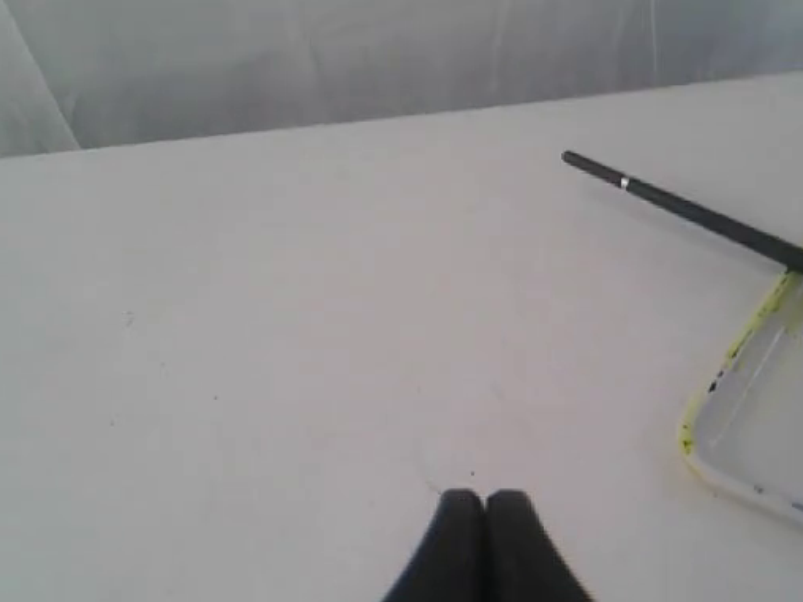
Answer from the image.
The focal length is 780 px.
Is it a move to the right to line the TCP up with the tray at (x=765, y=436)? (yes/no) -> yes
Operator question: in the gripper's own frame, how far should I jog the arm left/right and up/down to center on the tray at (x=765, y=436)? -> right by 12.4 centimeters / down by 8.7 centimeters
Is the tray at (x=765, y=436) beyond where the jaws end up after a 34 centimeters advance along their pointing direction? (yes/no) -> no
